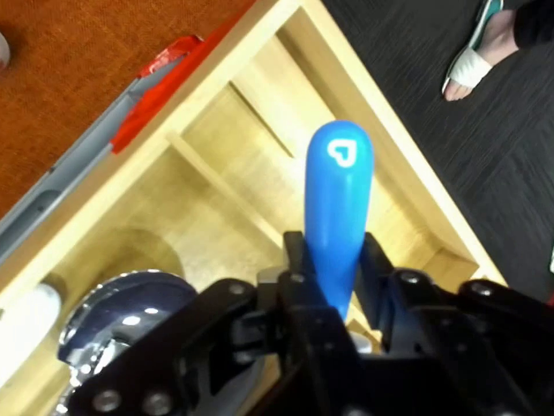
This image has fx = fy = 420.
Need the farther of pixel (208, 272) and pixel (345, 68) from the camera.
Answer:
It's pixel (208, 272).
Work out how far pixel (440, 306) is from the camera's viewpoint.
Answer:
Close to 0.109 m.
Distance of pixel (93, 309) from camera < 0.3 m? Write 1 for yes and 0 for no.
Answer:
1
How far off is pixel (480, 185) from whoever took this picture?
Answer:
Its depth is about 1.382 m.
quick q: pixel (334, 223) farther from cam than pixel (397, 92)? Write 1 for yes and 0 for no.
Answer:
0
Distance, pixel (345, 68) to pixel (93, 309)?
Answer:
I'd say 0.167 m.
